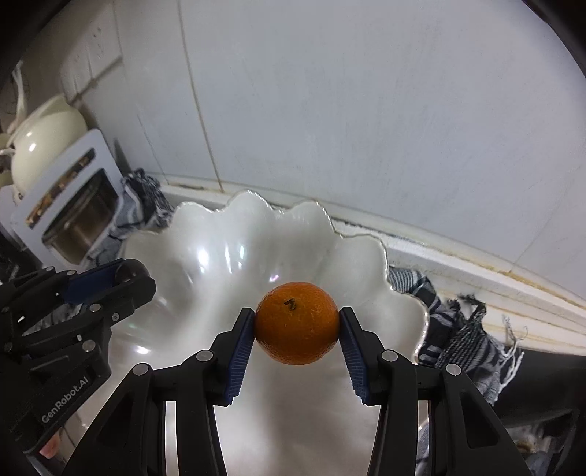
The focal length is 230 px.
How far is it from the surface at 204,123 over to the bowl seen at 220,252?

12.8 cm

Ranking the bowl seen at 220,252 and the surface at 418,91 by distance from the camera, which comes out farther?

the bowl seen at 220,252

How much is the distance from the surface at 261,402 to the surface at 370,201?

19.3 cm

